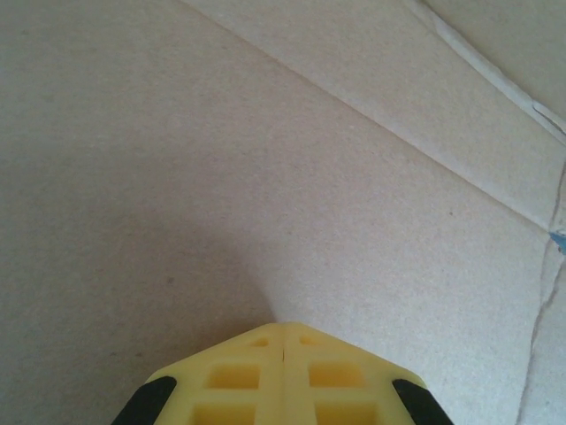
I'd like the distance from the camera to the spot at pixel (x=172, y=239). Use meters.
~0.09 m
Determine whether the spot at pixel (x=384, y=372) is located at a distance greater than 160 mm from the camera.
No
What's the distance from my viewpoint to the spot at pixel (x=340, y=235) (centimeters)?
~11 cm
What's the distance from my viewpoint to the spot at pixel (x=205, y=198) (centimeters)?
~9 cm
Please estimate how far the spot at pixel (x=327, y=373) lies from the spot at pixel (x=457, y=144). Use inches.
~4 in
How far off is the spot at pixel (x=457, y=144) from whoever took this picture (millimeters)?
~136 mm
